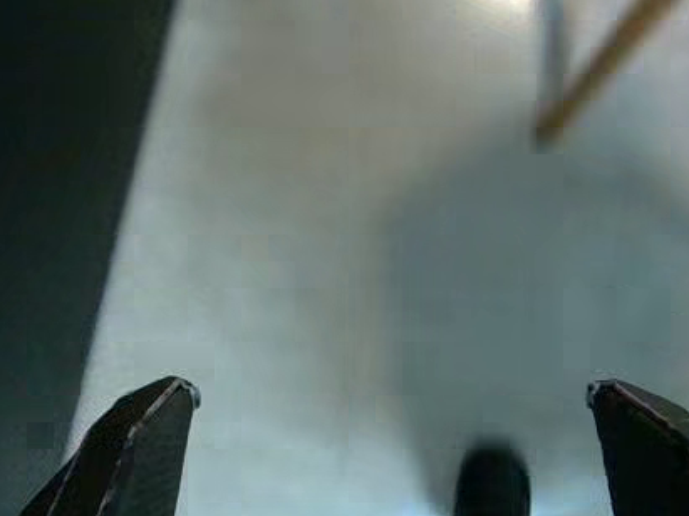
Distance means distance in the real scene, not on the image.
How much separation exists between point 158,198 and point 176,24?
0.572 feet

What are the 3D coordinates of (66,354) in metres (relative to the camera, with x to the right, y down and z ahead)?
(-0.237, 0.083, 0.579)

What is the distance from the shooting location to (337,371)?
618 mm

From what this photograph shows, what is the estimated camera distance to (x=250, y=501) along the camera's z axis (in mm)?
605

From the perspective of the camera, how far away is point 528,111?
25.23 inches

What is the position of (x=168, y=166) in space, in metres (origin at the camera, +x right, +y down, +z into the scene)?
(-0.170, -0.087, 0.669)

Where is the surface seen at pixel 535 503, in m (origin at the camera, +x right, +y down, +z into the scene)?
(0.169, 0.217, 0.585)

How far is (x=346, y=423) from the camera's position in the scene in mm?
610

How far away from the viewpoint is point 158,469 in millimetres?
92

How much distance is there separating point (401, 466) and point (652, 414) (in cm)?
53.3

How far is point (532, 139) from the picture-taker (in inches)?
25.12

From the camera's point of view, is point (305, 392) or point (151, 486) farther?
point (305, 392)

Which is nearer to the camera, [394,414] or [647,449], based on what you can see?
[647,449]

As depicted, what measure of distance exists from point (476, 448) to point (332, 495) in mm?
136

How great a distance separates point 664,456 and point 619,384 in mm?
22

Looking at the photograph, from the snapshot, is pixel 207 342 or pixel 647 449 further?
pixel 207 342

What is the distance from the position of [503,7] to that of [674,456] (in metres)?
0.640

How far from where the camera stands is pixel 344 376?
616 millimetres

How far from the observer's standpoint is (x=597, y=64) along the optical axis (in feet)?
1.982

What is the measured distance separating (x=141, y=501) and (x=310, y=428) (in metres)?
0.542

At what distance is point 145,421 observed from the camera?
0.292 feet
